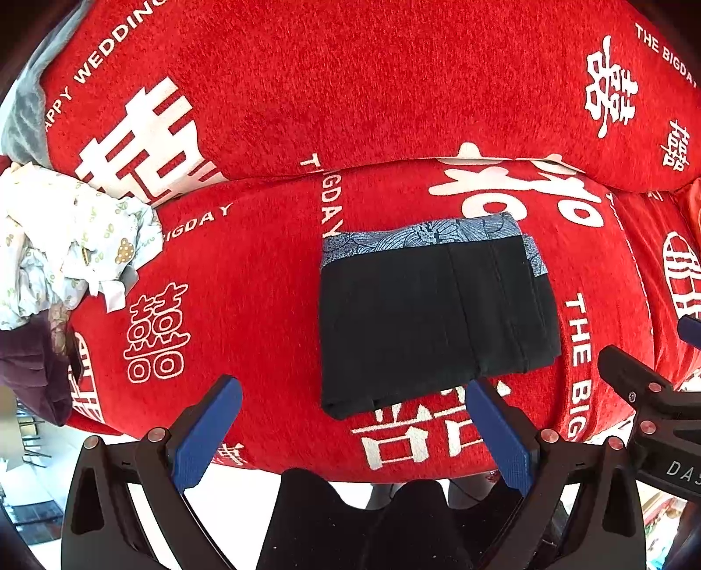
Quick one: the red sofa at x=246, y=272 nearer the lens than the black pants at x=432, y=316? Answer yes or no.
No.
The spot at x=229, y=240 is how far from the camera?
43.8 cm.
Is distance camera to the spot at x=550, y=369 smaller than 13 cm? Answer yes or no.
No.
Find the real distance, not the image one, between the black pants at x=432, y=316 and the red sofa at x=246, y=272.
29.9 cm.
